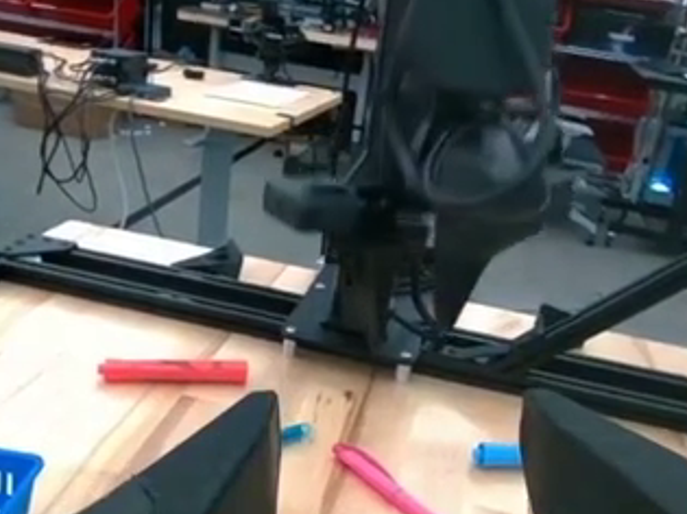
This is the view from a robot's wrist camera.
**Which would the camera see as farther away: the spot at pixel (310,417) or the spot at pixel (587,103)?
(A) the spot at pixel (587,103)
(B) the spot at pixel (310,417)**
(A)

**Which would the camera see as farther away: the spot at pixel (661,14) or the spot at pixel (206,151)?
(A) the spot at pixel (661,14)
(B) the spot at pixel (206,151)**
(A)

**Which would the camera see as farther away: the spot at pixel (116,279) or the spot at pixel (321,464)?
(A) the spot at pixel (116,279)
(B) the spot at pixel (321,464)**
(A)

